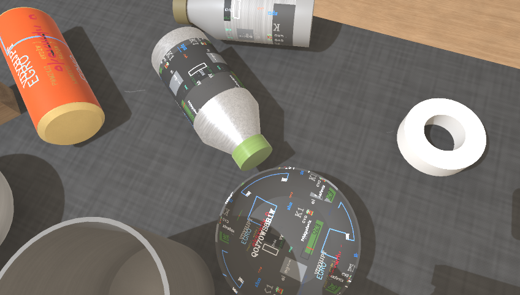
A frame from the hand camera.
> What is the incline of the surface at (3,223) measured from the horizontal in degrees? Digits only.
71
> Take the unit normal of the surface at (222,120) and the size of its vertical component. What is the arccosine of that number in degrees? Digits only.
35
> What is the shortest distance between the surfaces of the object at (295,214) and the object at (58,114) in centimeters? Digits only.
13.9
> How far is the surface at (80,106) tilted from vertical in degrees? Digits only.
29
